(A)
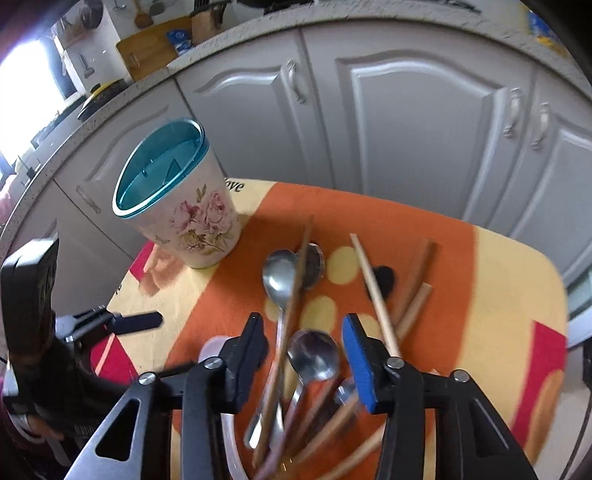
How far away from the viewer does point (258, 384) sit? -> 17.2 centimetres
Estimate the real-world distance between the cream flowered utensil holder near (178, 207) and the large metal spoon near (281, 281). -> 11.3 centimetres
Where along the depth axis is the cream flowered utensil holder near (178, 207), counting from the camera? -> 17.2 centimetres
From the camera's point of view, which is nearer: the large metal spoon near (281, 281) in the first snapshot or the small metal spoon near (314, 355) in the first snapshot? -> the small metal spoon
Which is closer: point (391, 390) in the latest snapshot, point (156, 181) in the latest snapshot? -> point (391, 390) in the latest snapshot
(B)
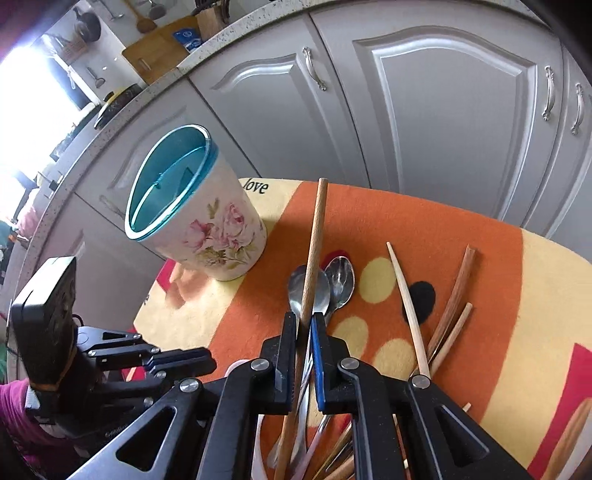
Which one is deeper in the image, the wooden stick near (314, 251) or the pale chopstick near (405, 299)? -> the pale chopstick
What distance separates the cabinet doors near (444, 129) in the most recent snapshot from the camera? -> 31.8 centimetres
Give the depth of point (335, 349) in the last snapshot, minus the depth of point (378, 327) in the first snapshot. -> -8.1 centimetres
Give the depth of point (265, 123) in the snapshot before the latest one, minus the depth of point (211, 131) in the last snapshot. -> -9.3 centimetres
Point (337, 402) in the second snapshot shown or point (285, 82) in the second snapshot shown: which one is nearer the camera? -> point (337, 402) in the second snapshot shown
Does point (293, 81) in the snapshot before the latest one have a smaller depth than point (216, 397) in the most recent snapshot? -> nope
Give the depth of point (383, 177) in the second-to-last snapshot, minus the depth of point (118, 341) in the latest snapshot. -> 37.1 centimetres
